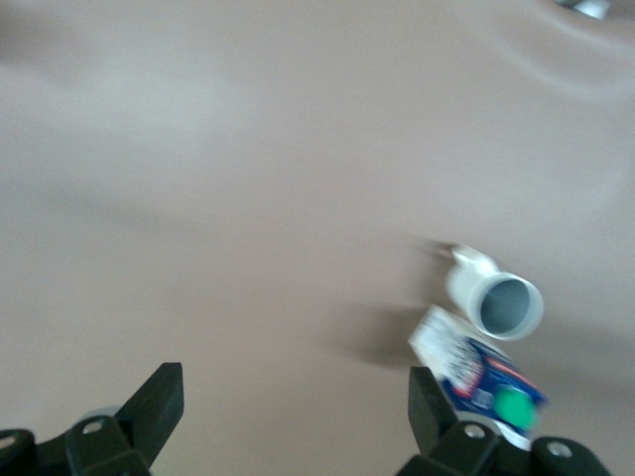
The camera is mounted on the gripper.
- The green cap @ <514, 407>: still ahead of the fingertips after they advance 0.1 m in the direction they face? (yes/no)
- yes
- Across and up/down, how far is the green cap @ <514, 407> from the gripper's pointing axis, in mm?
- Move the gripper 210 mm to the right and 128 mm down.
